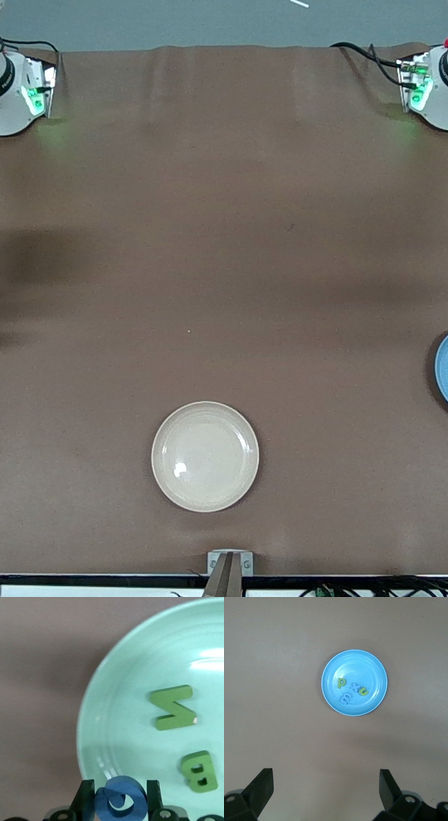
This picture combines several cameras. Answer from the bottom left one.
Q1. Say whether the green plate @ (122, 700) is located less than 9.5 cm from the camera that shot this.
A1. Nope.

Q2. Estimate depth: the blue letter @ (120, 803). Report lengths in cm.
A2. 14.5 cm, roughly.

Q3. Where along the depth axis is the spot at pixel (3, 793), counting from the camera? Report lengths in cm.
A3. Approximately 23.4 cm.

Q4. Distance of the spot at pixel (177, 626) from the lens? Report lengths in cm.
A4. 17.0 cm from the camera.

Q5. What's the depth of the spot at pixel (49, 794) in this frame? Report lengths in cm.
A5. The depth is 22.8 cm.

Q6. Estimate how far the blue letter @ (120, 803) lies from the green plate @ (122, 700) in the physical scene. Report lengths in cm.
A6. Straight line: 7.7 cm.

